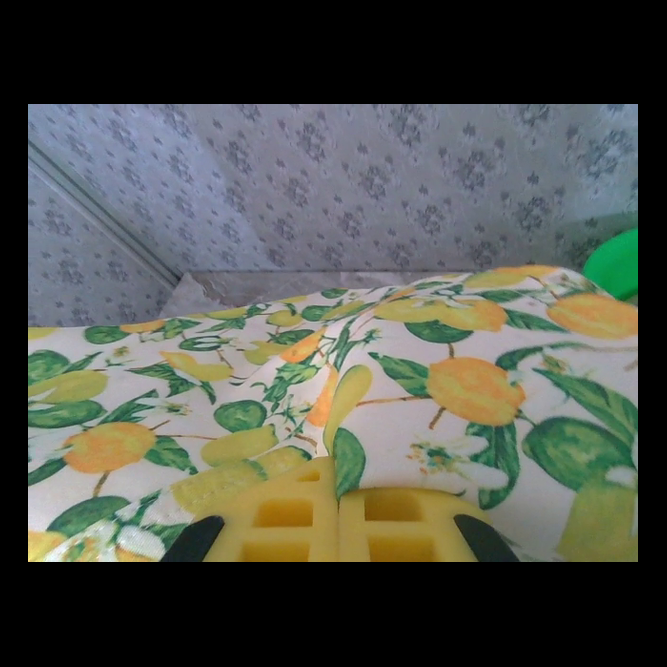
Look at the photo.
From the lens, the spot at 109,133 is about 53 centimeters away.
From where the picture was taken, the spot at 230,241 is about 67 centimeters away.
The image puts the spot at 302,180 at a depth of 49 centimeters.
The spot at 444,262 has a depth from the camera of 53 centimeters.
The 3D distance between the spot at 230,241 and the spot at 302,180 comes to 23 centimeters.
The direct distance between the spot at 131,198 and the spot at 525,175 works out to 63 centimeters.
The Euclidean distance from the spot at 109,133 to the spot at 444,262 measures 52 centimeters.
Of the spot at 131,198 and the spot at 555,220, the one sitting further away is the spot at 131,198.
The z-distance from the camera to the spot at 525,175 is 38 centimeters.
